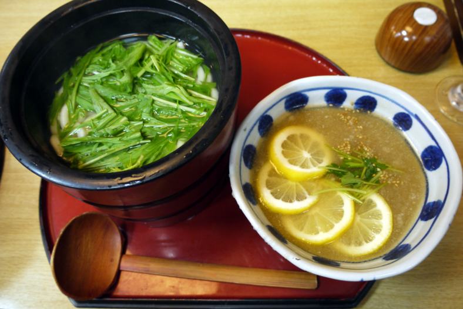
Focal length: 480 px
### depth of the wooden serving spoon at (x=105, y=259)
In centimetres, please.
37.1 centimetres.

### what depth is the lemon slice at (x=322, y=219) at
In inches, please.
14.5 inches.

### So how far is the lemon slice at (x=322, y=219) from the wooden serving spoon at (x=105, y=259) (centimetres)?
16.9 centimetres.

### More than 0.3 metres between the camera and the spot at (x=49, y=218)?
Yes.

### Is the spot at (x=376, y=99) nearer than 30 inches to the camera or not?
Yes.

